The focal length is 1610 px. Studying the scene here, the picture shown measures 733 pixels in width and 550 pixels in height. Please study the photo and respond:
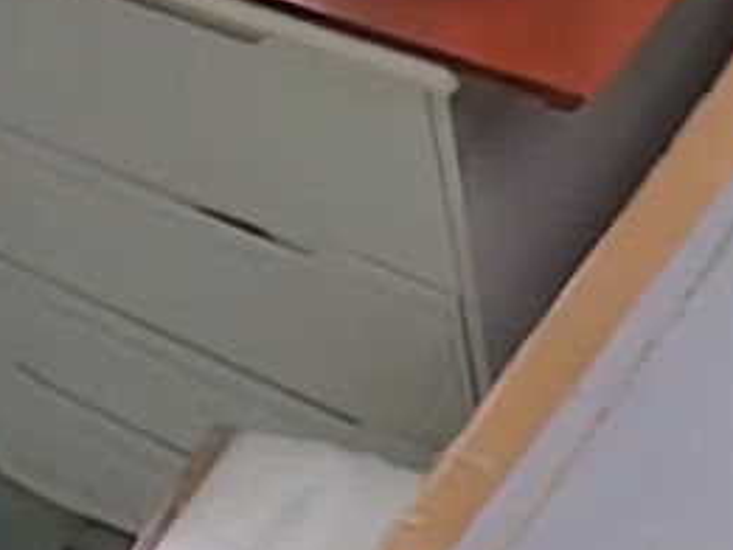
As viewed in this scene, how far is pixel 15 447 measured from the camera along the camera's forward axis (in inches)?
69.34

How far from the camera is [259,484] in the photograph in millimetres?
994

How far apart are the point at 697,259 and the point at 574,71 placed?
0.675 feet

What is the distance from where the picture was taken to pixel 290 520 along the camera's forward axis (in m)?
0.976

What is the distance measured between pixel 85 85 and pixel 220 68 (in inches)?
5.09

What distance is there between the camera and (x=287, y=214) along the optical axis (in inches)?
51.23

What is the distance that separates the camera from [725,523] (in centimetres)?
61.9

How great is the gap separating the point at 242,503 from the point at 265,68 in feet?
1.328

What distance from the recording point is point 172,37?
127.1 cm

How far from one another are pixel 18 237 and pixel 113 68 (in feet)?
0.914

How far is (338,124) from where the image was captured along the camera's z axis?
1.247 m

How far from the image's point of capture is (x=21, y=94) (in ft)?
4.511

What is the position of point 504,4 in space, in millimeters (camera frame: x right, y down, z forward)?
(78, -154, 909)

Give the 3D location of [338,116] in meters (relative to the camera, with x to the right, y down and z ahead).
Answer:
(-0.021, -0.122, 1.242)

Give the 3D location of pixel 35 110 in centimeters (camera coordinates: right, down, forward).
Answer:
(-27.5, -13.8, 138.0)

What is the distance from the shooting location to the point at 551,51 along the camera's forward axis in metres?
0.851
